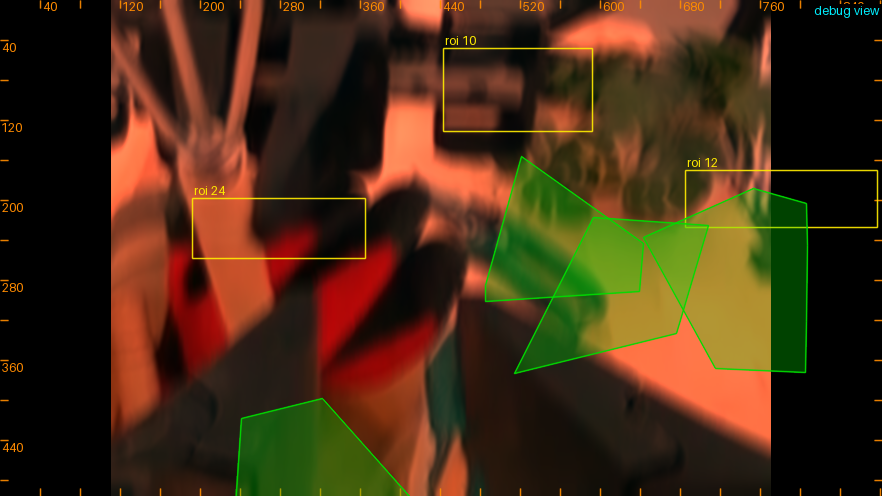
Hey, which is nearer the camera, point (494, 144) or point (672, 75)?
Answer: Point (494, 144) is closer.
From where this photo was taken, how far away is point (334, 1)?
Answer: Somewhere near 26.1 cm.
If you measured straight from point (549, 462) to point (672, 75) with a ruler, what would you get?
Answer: My estimate is 51.3 cm.
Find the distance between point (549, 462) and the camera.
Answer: The camera is 7.5 cm from point (549, 462).
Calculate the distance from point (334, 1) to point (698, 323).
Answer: approx 37.1 cm
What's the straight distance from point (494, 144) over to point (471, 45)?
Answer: Straight line: 3.8 cm.
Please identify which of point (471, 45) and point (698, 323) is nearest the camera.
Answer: Closer: point (471, 45)
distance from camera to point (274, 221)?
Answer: Estimated at 19.8 cm.
